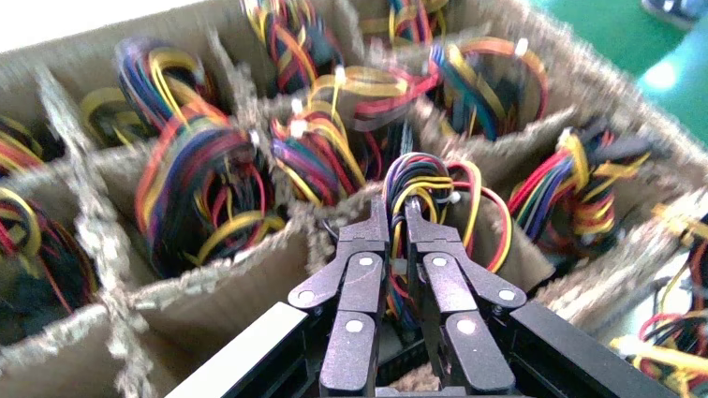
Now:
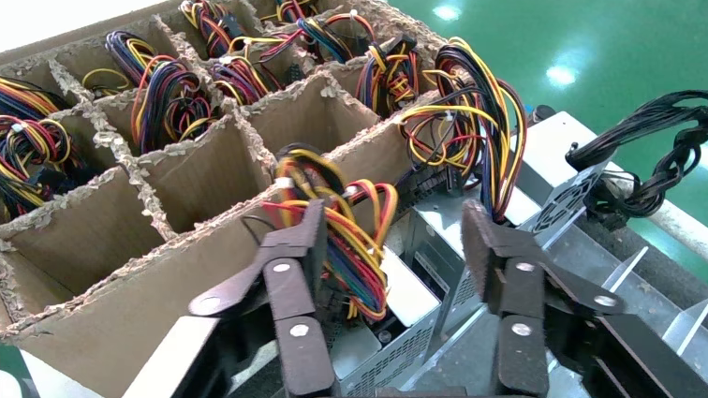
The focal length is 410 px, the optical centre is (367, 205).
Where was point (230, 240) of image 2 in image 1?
out of view
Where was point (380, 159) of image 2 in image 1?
hidden
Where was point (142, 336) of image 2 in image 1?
out of view
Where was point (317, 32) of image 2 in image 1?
[462, 80]
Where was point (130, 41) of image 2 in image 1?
[158, 63]
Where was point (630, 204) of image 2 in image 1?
out of view
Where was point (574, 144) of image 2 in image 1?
out of view
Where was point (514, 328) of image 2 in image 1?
on the gripper
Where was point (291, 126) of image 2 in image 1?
hidden
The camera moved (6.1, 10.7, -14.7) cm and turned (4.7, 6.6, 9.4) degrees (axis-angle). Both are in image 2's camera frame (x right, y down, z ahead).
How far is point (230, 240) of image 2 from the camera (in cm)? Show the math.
Match in image 1: out of view, so can't triangulate
Estimated depth ≈ 27.5 cm
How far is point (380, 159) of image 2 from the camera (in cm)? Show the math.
Match in image 1: hidden, so can't triangulate
Estimated depth ≈ 33.8 cm
